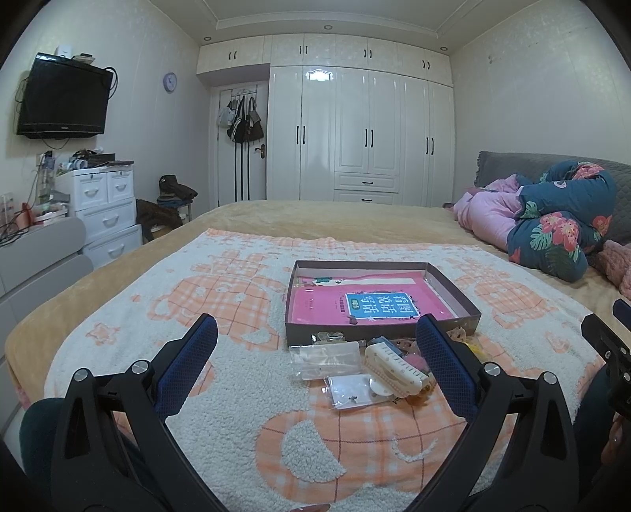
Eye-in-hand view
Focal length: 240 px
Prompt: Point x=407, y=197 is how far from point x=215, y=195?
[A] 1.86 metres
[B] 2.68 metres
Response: [B]

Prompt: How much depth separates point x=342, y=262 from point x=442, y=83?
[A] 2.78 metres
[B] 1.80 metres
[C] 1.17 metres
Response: [B]

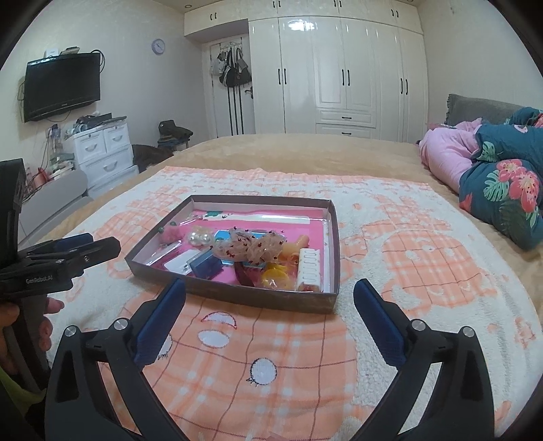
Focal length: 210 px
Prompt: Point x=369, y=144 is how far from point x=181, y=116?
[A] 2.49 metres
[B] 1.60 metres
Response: [A]

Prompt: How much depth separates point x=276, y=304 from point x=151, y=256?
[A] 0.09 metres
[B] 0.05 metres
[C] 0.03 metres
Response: [A]

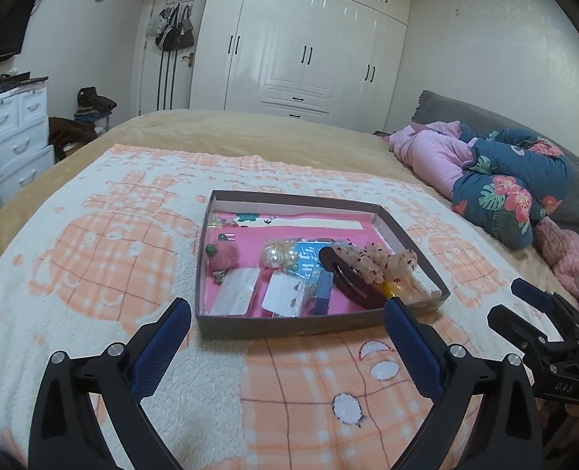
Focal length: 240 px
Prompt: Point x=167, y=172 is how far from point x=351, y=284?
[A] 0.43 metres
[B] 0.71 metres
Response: [A]

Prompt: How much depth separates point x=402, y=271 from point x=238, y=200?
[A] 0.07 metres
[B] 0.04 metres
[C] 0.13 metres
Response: [C]

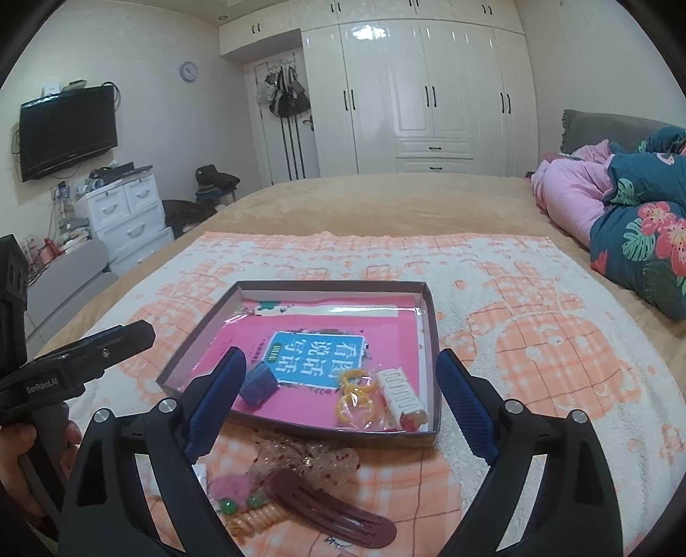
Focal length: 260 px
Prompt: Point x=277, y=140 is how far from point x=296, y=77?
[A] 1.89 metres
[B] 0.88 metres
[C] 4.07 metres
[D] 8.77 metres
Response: [B]

